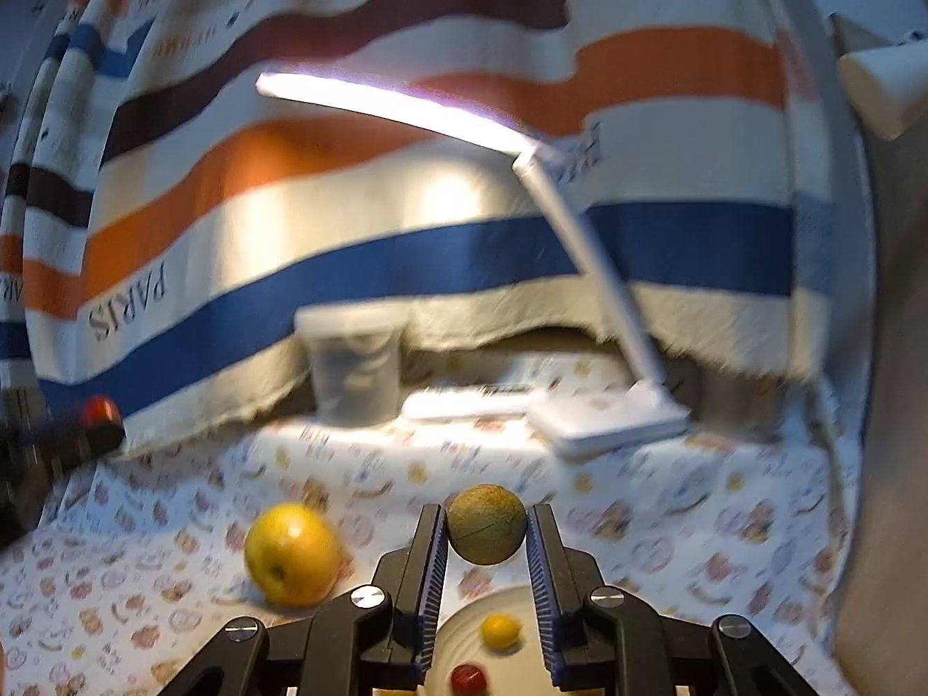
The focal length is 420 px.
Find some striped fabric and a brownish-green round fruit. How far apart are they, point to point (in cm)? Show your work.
Striped fabric: pixel (178, 207), depth ≈ 28.7 cm
Brownish-green round fruit: pixel (488, 519), depth ≈ 11.3 cm
Difference in the image plane ≈ 36.4 cm
Depth difference = 28.7 - 11.3 = 17.4 cm
Distance = √(difference in the image plane² + depth difference²) = √(36.4² + 17.4²) = 40.3 cm
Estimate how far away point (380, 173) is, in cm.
34.2
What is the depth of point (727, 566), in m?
0.298
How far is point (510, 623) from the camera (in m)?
0.285
